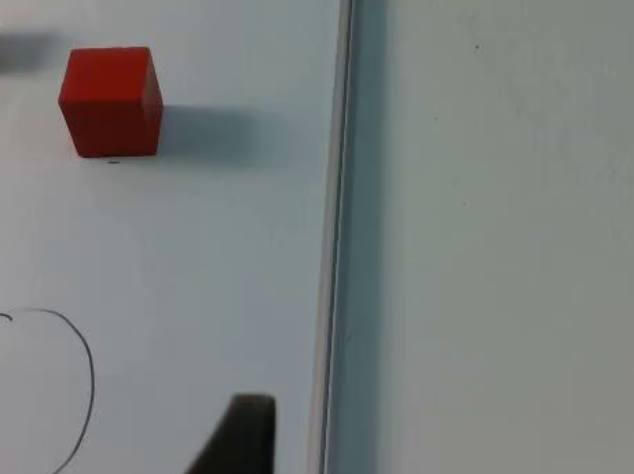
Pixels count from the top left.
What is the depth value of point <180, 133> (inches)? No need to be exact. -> 22 inches.
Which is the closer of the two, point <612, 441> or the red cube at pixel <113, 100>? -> Point <612, 441>.
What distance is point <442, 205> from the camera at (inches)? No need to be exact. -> 20 inches.
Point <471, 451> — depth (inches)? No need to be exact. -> 16 inches.
